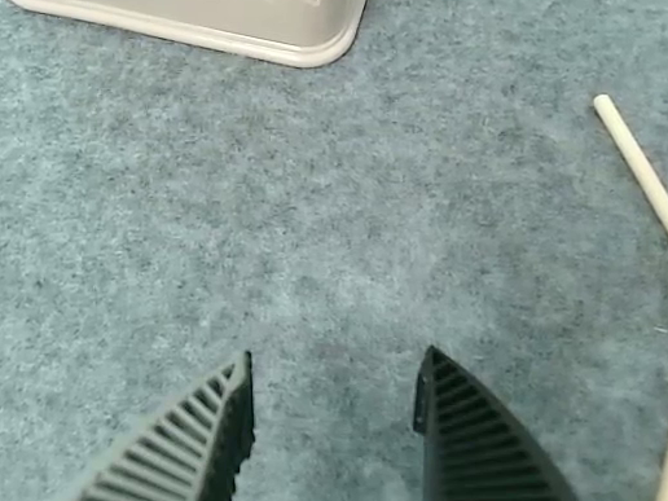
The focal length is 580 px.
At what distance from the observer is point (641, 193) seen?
0.682 ft

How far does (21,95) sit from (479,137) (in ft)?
0.571

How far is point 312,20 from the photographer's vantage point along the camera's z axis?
21.3 centimetres

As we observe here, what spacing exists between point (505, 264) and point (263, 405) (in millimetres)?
92

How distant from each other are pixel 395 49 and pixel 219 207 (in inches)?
3.71

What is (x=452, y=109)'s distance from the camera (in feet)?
0.727

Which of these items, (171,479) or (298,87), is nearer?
(171,479)

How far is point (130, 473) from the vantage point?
0.087 m

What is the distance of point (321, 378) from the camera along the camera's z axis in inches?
7.15

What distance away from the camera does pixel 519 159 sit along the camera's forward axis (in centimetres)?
21.3

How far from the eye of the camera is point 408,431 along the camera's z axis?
0.175 meters

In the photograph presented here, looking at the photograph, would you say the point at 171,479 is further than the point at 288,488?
No

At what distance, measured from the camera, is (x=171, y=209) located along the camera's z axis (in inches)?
8.08

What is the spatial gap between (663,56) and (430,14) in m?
0.090

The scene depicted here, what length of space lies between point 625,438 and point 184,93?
191mm

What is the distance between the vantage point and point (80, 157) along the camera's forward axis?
21.3cm

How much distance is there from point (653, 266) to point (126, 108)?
0.639ft

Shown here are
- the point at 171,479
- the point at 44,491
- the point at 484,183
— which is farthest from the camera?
the point at 484,183

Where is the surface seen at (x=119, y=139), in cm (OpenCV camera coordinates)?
(-7.9, -4.1, 21.6)

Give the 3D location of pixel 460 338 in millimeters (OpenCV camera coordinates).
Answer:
(40, 28, 187)

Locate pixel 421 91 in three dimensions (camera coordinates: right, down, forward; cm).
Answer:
(3.3, -6.0, 22.5)

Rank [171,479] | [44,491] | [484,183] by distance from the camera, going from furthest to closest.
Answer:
[484,183], [44,491], [171,479]

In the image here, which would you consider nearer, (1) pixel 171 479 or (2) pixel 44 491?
(1) pixel 171 479
